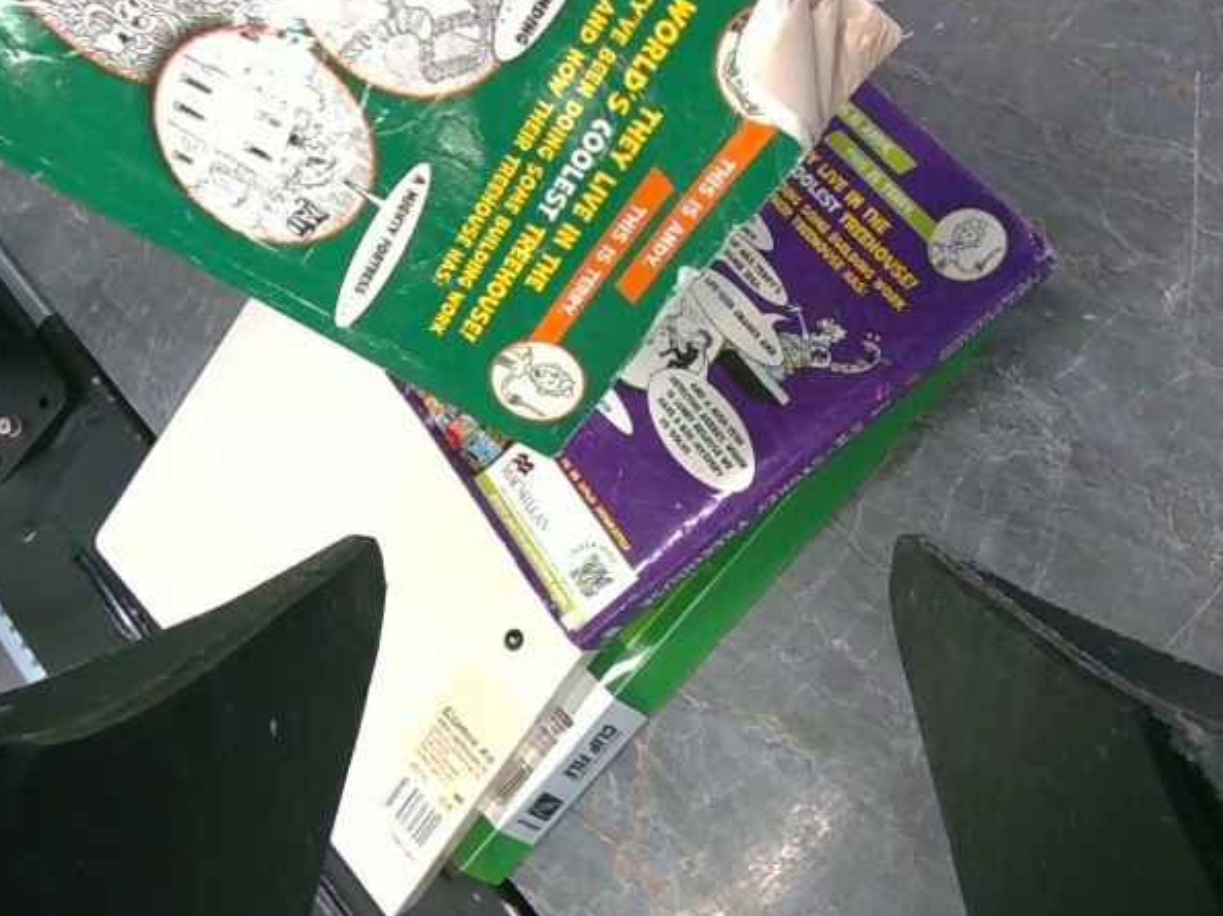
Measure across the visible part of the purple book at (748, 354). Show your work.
Real span ≈ 19.6 cm
Opposite edges: (496, 523), (991, 192)
Span in pixels = sqrt((991 - 496)^2 + (523 - 192)^2) = 595 px
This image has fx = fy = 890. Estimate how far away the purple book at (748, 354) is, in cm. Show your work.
Distance from the camera = focal length * real span / span in pixels = 890 * 19.6 / 595 = 29.3 cm
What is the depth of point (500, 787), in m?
0.335
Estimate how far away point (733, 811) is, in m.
0.333
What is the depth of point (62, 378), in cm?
43.7
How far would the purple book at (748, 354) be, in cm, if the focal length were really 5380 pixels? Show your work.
Distance from the camera = focal length * real span / span in pixels = 5380 * 19.6 / 595 = 177.2 cm
